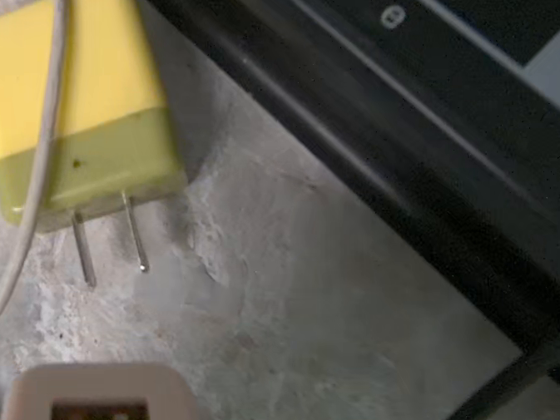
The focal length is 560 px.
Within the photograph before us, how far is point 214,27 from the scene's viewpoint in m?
0.14

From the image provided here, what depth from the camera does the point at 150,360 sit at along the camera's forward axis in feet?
0.43

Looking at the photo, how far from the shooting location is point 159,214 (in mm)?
136

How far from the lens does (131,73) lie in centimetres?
12.1

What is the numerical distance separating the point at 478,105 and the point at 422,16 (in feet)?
0.05

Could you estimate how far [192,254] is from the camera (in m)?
0.14

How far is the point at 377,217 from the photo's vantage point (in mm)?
140

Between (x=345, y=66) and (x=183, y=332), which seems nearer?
(x=345, y=66)

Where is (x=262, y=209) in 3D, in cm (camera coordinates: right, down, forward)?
(-0.5, 0.0, 13.9)

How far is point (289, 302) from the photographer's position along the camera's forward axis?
5.35 inches

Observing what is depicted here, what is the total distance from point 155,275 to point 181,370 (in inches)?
0.85

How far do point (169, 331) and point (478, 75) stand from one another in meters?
0.08

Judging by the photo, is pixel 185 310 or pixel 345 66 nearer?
pixel 345 66

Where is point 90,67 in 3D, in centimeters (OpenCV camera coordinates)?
(-4.2, -3.0, 12.0)

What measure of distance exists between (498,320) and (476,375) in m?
0.01

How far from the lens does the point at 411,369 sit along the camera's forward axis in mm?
137

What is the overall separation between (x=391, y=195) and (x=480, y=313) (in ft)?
0.10

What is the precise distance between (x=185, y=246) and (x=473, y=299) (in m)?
0.06

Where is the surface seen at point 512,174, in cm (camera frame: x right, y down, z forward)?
(3.3, -0.5, 10.4)

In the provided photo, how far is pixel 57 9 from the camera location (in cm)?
11.9
